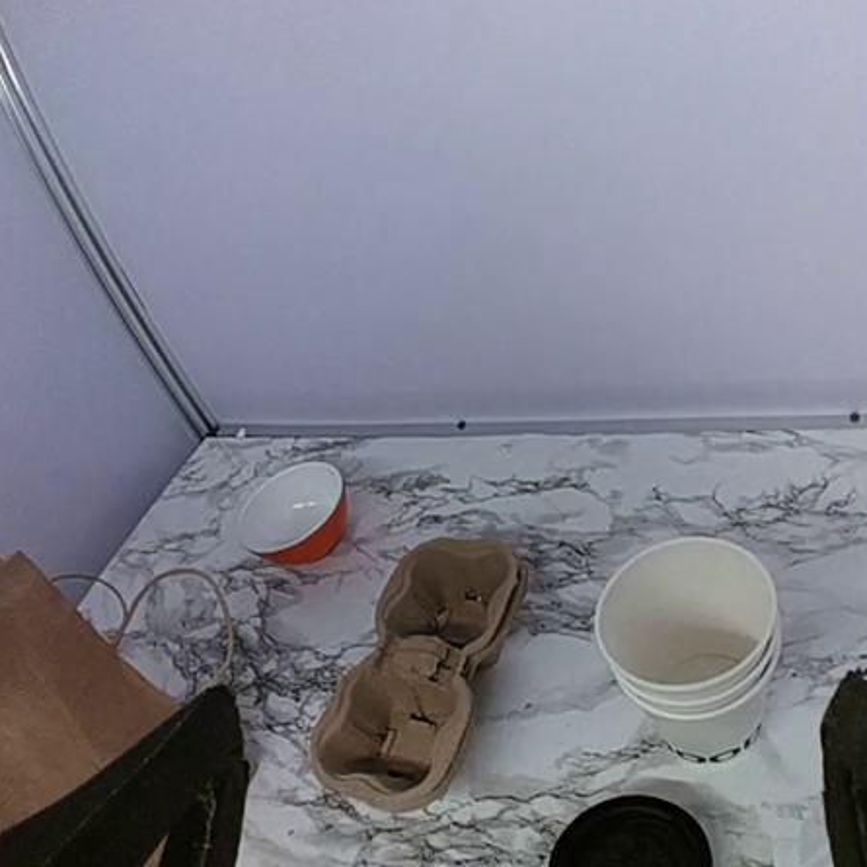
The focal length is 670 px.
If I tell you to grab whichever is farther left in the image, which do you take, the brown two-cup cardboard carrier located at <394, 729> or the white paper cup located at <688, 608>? the brown two-cup cardboard carrier
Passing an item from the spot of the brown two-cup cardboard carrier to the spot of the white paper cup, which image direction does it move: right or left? right
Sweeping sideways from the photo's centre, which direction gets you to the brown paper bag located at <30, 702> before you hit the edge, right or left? left
